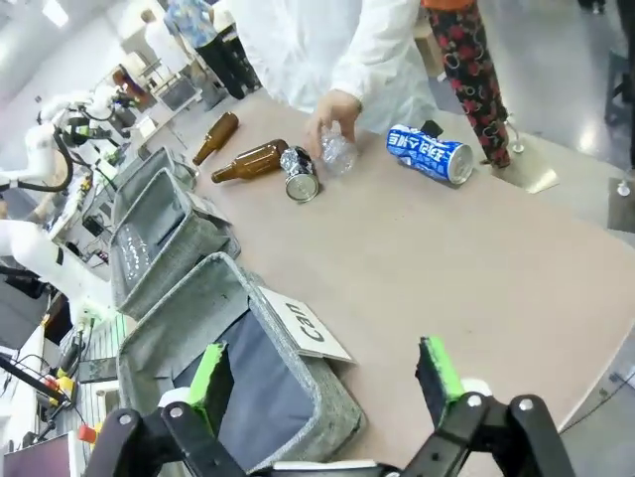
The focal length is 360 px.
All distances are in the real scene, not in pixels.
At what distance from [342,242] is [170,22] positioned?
14.000 feet

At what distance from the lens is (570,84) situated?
1648 mm

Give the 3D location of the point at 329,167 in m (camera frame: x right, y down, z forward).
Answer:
(0.019, -0.125, 0.561)

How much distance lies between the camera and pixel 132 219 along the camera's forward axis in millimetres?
727

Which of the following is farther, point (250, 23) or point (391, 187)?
point (250, 23)

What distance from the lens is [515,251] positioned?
341 mm

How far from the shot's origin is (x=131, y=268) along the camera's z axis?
673mm

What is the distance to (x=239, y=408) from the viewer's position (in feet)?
1.255

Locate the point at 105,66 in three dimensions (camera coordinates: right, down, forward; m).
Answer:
(-3.402, -2.882, 4.527)

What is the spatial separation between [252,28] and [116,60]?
5.427 metres

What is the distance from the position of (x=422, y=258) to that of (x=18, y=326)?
404.3 cm

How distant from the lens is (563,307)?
0.279 meters

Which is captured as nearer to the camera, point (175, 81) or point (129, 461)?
point (129, 461)

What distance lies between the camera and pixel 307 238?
1.715 ft

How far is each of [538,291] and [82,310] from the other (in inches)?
45.23

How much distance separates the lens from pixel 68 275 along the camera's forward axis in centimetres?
89.0

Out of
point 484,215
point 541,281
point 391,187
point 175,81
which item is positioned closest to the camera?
point 541,281

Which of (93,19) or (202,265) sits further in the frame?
(93,19)

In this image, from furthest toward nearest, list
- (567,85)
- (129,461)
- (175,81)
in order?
1. (175,81)
2. (567,85)
3. (129,461)

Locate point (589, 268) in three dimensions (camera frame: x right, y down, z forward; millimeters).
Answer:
(269, 22, 283)

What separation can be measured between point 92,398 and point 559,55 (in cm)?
308.1

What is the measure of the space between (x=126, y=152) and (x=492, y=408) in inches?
111.77

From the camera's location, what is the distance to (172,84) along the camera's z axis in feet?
6.889
